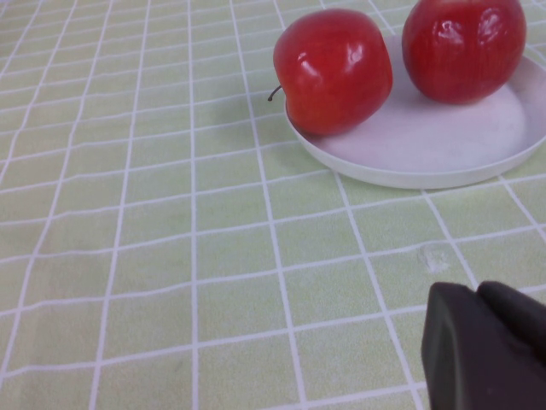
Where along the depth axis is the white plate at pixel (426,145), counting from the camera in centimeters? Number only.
34.7
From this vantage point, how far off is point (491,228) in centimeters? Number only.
28.8
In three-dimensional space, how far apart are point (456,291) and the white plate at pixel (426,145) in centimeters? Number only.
26.0
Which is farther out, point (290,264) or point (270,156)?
point (270,156)
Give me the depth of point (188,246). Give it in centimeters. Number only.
30.9
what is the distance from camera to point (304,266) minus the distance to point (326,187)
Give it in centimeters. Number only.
-4.5
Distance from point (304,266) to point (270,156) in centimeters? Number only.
10.6
